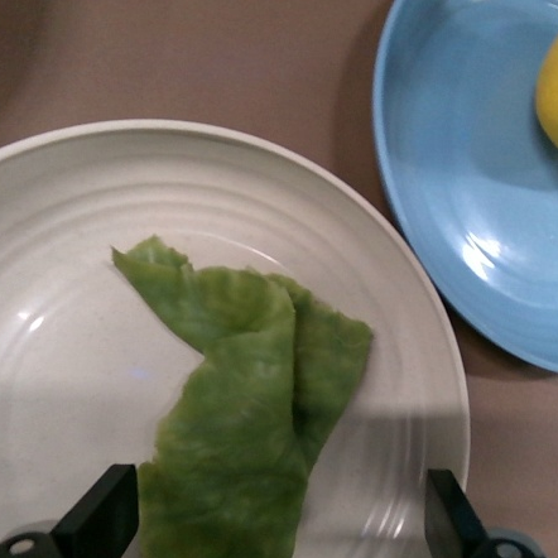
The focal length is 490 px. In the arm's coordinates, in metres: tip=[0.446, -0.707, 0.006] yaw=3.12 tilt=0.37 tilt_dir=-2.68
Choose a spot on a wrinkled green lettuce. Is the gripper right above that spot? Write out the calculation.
Wrinkled green lettuce: at (246, 431)
Where the gripper would land: (282, 492)
Error right in the image ≈ -0.016 m
Error up in the image ≈ 0.024 m
Image right, in the arm's axes = (cos(yaw), sin(yaw)) = (cos(3.12), sin(3.12)) = (-1.000, 0.022)
Image up, in the arm's axes = (-sin(yaw), cos(yaw)) = (-0.022, -1.000)
Move = error right × image right + error up × image up = -0.016 × (-1.000, 0.022) + 0.024 × (-0.022, -1.000) = (0.015, -0.024) m
New position = tip + move = (0.446, -0.707) + (0.015, -0.024) = (0.461, -0.731) m
Distance to move = √(0.015² + (-0.024)²) = 0.028 m
Lined up (within 0.02 m)? 0.028 ≥ 0.02, so no
